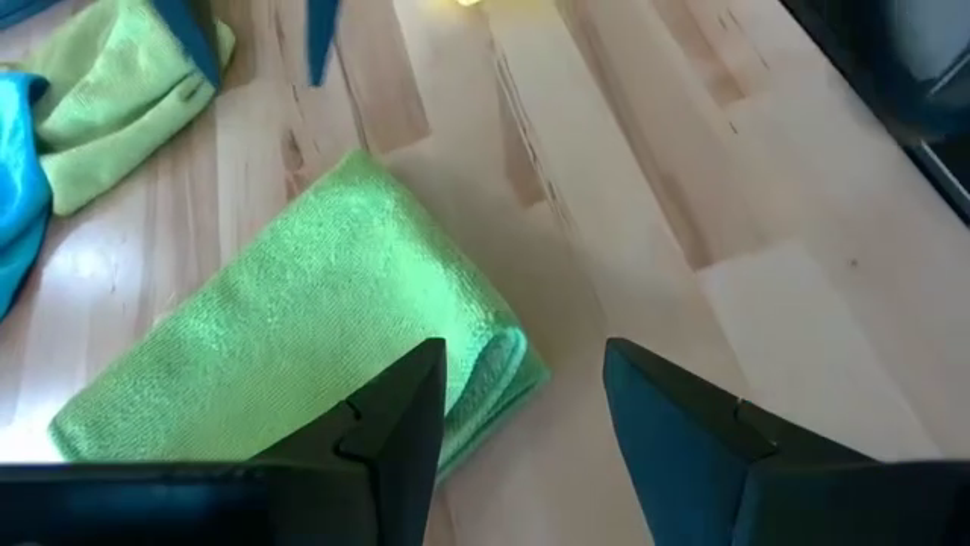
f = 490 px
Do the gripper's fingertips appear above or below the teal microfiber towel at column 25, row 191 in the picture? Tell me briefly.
In the picture, the gripper's fingertips are below the teal microfiber towel at column 25, row 191.
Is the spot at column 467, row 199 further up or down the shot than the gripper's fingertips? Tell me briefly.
The spot at column 467, row 199 is further up in the shot.
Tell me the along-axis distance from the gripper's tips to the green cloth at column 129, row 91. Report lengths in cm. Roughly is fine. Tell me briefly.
Approximately 24 cm.
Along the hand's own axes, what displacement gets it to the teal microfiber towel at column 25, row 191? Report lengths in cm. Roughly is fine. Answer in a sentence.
The teal microfiber towel at column 25, row 191 is 30 cm left, 0 cm up and 21 cm forward.
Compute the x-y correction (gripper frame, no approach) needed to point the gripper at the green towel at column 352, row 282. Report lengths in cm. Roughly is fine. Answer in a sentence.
To center the green towel at column 352, row 282 on the tool axis, the gripper moves 7 cm left and 2 cm down.
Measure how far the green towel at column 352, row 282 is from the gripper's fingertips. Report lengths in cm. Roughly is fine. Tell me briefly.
13 cm in a straight line.
